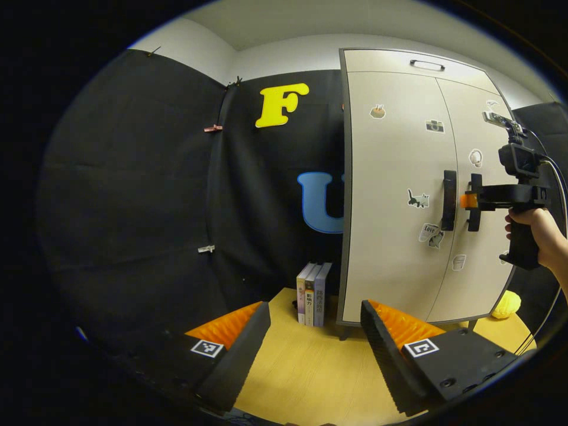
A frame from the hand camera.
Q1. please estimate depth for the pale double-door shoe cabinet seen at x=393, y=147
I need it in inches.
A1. approximately 14.0 inches

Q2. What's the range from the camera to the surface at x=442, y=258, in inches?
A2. approximately 12.8 inches

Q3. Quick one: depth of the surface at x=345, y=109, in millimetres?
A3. approximately 388 millimetres

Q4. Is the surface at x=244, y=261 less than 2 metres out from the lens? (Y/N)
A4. Y

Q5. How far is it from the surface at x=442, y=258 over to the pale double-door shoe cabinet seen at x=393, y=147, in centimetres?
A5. approximately 32.8 centimetres

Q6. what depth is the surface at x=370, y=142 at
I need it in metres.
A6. approximately 0.376 metres

